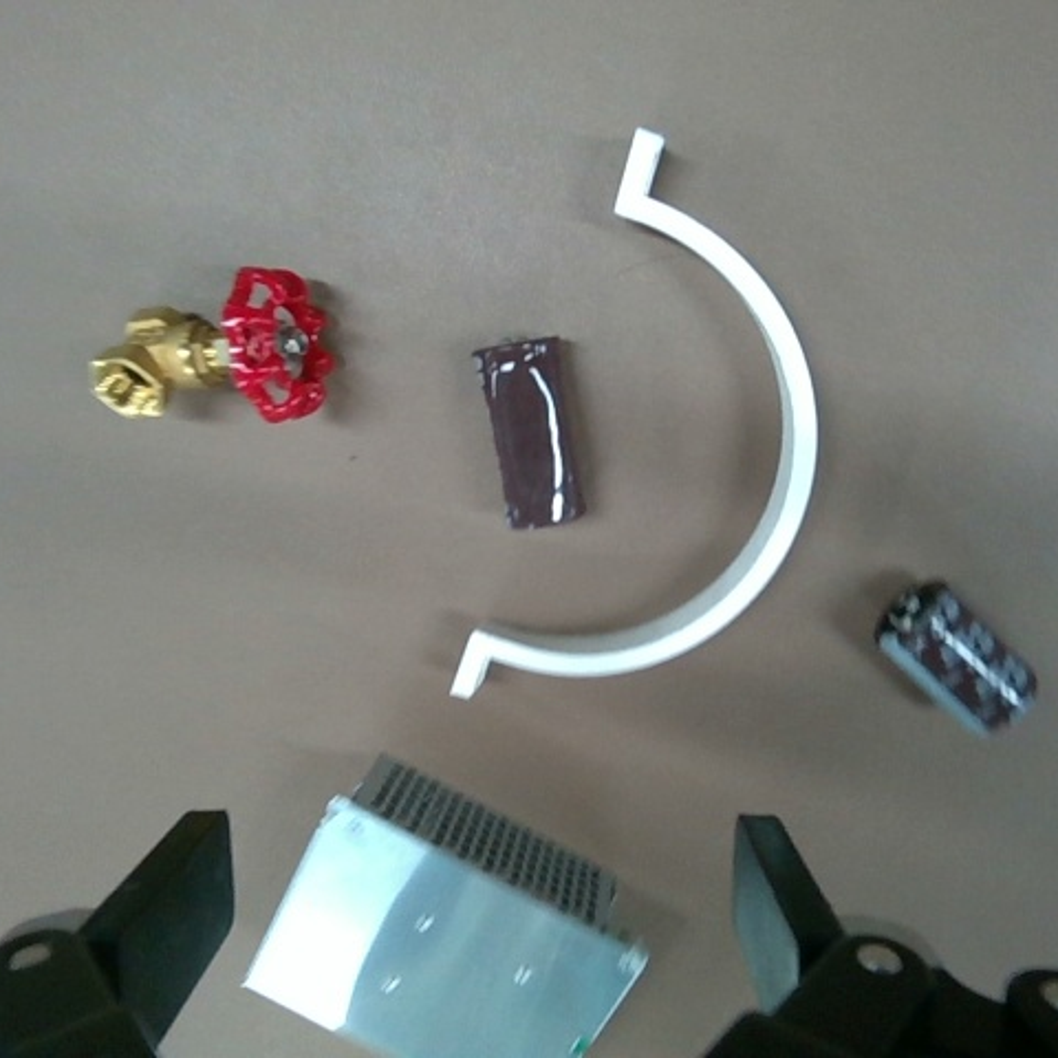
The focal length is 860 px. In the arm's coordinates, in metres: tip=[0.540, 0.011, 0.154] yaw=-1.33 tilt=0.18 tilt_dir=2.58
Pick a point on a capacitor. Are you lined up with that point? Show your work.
Capacitor: pixel (532, 433)
Spot straight below the gripper: (564, 613)
Gap right in the picture ≈ -0.009 m
Gap up in the picture ≈ 0.069 m
Picture right, in the arm's axes = (cos(yaw), sin(yaw)) = (cos(-1.33), sin(-1.33)) = (0.238, -0.971)
Picture up, in the arm's axes = (-sin(yaw), cos(yaw)) = (0.971, 0.238)
Move = gap right × picture right + gap up × picture up = -0.009 × (0.238, -0.971) + 0.069 × (0.971, 0.238) = (0.065, 0.025) m
Goal = tip + move = (0.540, 0.011) + (0.065, 0.025) = (0.605, 0.036) m
Distance to move = √(0.065² + 0.025²) = 0.070 m
Lined up (within 0.02 m)? 0.070 ≥ 0.02, so no
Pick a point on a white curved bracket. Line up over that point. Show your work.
White curved bracket: pixel (803, 441)
Spot straight below the gripper: (564, 613)
Gap right in the picture ≈ 0.080 m
Gap up in the picture ≈ 0.066 m
Picture right, in the arm's axes = (cos(yaw), sin(yaw)) = (cos(-1.33), sin(-1.33)) = (0.238, -0.971)
Picture up, in the arm's axes = (-sin(yaw), cos(yaw)) = (0.971, 0.238)
Move = gap right × picture right + gap up × picture up = 0.080 × (0.238, -0.971) + 0.066 × (0.971, 0.238) = (0.083, -0.062) m
Goal = tip + move = (0.540, 0.011) + (0.083, -0.062) = (0.623, -0.051) m
Distance to move = √(0.083² + (-0.062)²) = 0.104 m
Already lined up (within 0.02 m)? 0.104 ≥ 0.02, so no
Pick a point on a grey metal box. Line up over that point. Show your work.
Grey metal box: pixel (444, 946)
Spot straight below the gripper: (564, 613)
Gap right in the picture ≈ -0.044 m
Gap up in the picture ≈ -0.121 m
Picture right, in the arm's axes = (cos(yaw), sin(yaw)) = (cos(-1.33), sin(-1.33)) = (0.238, -0.971)
Picture up, in the arm's axes = (-sin(yaw), cos(yaw)) = (0.971, 0.238)
Move = gap right × picture right + gap up × picture up = -0.044 × (0.238, -0.971) + (-0.121) × (0.971, 0.238) = (-0.128, 0.014) m
Goal = tip + move = (0.540, 0.011) + (-0.128, 0.014) = (0.412, 0.025) m
Distance to move = √((-0.128)² + 0.014²) = 0.129 m
Already lined up (within 0.02 m)? 0.129 ≥ 0.02, so no
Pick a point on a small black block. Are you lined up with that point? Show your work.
Small black block: pixel (957, 657)
Spot straight below the gripper: (564, 613)
Gap right in the picture ≈ 0.132 m
Gap up in the picture ≈ -0.005 m
Picture right, in the arm's axes = (cos(yaw), sin(yaw)) = (cos(-1.33), sin(-1.33)) = (0.238, -0.971)
Picture up, in the arm's axes = (-sin(yaw), cos(yaw)) = (0.971, 0.238)
Move = gap right × picture right + gap up × picture up = 0.132 × (0.238, -0.971) + (-0.005) × (0.971, 0.238) = (0.027, -0.129) m
Goal = tip + move = (0.540, 0.011) + (0.027, -0.129) = (0.567, -0.118) m
Distance to move = √(0.027² + (-0.129)²) = 0.132 m
Lined up (within 0.02 m)? 0.132 ≥ 0.02, so no
